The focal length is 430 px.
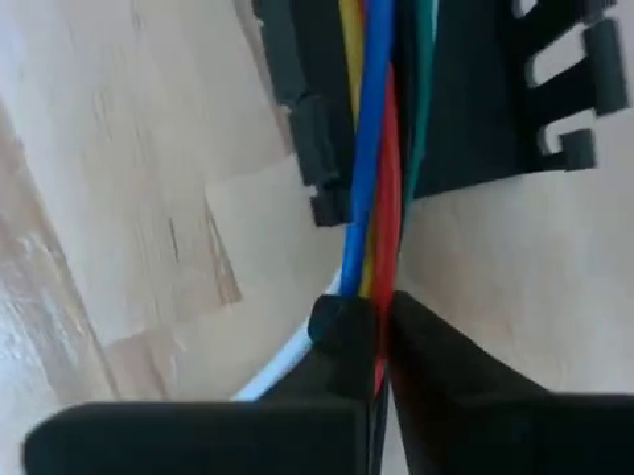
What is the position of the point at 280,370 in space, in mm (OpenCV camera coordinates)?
(-10, 36, 118)

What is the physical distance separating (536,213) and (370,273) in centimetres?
4.4

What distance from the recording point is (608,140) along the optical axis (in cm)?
9.9

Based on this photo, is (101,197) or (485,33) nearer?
(485,33)

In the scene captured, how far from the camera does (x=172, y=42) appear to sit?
112 mm

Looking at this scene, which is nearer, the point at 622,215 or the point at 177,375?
the point at 622,215

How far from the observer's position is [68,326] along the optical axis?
0.409ft

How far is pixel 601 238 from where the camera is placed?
10.2 cm

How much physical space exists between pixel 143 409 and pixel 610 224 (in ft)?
0.36

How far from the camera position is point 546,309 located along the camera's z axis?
0.10m

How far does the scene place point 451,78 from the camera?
0.329 feet

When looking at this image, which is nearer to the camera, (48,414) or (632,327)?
(632,327)

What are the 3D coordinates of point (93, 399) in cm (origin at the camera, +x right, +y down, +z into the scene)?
(-6.4, 4.6, 12.6)

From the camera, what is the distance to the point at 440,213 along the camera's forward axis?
0.11 metres

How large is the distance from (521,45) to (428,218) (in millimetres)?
44

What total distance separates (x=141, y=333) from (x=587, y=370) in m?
0.12

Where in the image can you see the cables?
(370, 160)

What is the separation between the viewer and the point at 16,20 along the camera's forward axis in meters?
0.12
